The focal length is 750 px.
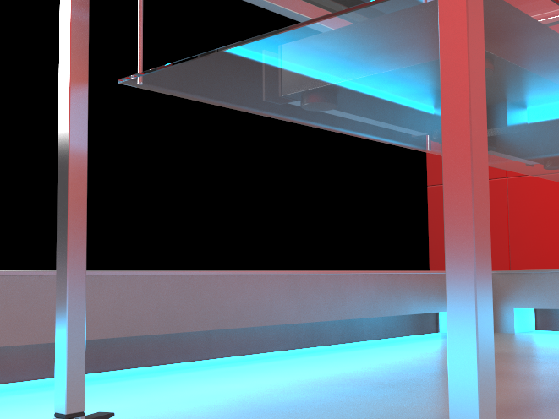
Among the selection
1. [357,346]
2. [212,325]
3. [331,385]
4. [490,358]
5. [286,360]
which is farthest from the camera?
[357,346]

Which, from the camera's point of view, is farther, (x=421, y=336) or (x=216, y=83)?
(x=421, y=336)

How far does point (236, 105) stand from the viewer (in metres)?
1.08

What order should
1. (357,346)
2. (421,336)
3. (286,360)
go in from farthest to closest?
(421,336) > (357,346) > (286,360)

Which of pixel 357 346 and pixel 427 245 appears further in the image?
pixel 427 245

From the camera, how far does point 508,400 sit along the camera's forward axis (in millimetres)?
1332

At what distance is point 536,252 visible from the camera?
12.3 feet

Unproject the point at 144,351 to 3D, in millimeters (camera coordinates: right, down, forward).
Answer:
(-361, 382, 2031)

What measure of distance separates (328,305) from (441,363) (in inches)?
17.8

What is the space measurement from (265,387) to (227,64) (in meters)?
0.89

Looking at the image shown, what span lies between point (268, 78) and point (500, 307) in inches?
91.8

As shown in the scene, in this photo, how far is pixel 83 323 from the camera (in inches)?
34.9

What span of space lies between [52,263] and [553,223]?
2425 millimetres

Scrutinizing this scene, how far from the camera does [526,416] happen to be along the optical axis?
46.5 inches

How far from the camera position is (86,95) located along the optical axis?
36.0 inches

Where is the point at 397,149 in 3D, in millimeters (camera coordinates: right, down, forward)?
(642, -327, 4034)

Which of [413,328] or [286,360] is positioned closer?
[286,360]

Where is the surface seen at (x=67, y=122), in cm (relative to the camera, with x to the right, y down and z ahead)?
(-25, -10, 90)

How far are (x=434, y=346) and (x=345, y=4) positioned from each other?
1.48m

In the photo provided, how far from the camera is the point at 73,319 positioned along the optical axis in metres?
0.88

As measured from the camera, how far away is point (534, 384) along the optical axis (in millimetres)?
1523

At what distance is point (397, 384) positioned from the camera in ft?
5.16

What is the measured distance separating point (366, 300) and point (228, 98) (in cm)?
150
